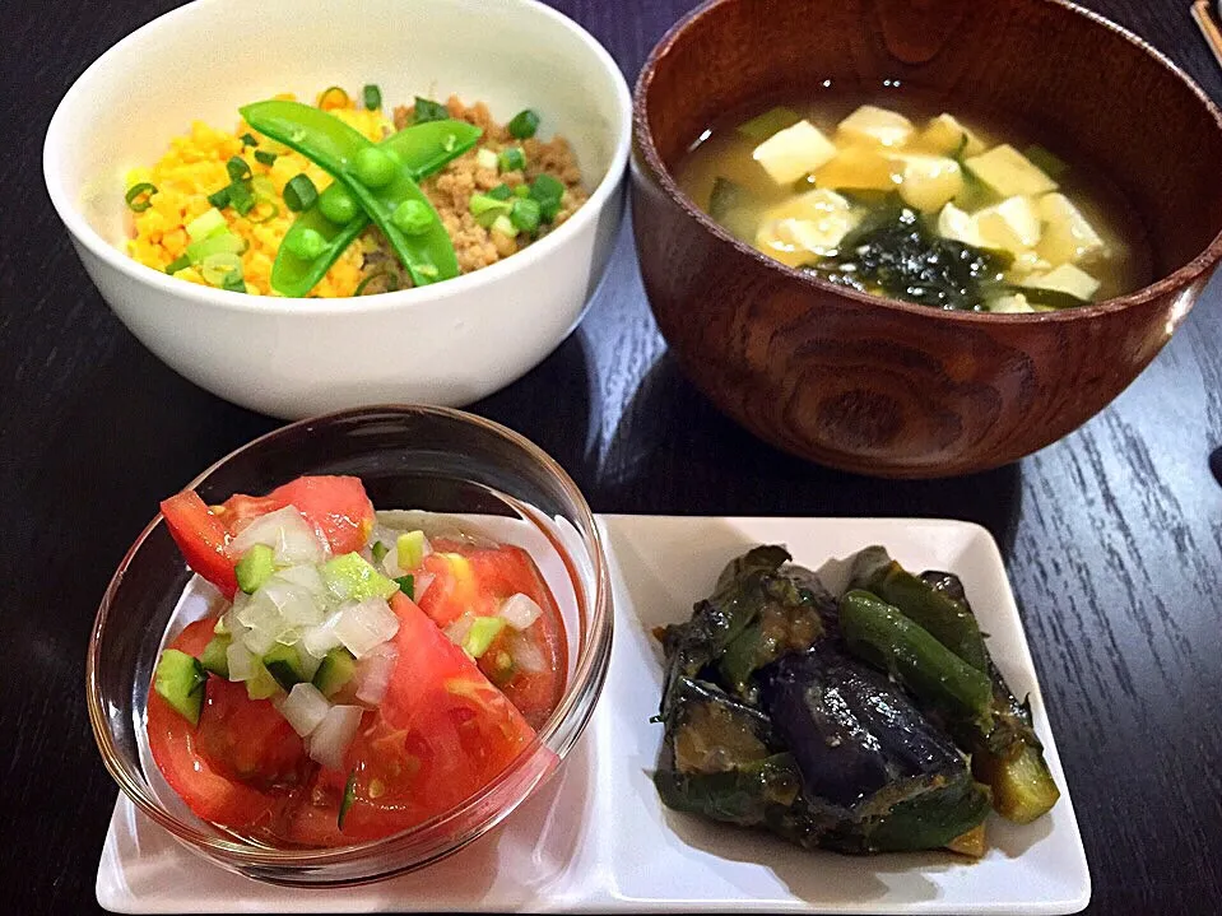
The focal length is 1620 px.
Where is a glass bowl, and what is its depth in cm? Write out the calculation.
Position in the image: (389, 479)
Edge pixels: (110, 770), (572, 483)
Apparent size = √((572 - 110)² + (770 - 483)²) = 544 px
Physical size ≈ 9.9 cm
Depth = focal length · physical size / apparent size = 1620 · 9.9 / 544 = 29.5 cm
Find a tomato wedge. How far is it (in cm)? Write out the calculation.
Position in the image: (419, 740)
Edge pixels: (340, 842), (473, 664)
Apparent size = √((473 - 340)² + (842 - 664)²) = 222 px
Physical size ≈ 3.6 cm
Depth = focal length · physical size / apparent size = 1620 · 3.6 / 222 = 26.3 cm
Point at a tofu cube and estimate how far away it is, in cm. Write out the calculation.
Position in the image: (805, 227)
Edge pixels: (756, 246), (853, 208)
Apparent size = √((853 - 756)² + (246 - 208)²) = 104 px
Physical size ≈ 2.2 cm
Depth = focal length · physical size / apparent size = 1620 · 2.2 / 104 = 34.3 cm
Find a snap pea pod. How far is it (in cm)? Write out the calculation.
Position in the image: (362, 181)
Edge pixels: (270, 100), (456, 268)
Apparent size = √((456 - 270)² + (268 - 100)²) = 251 px
Physical size ≈ 5.5 cm
Depth = focal length · physical size / apparent size = 1620 · 5.5 / 251 = 35.5 cm
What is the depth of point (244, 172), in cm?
36.4
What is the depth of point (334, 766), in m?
0.27
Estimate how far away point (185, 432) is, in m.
0.34
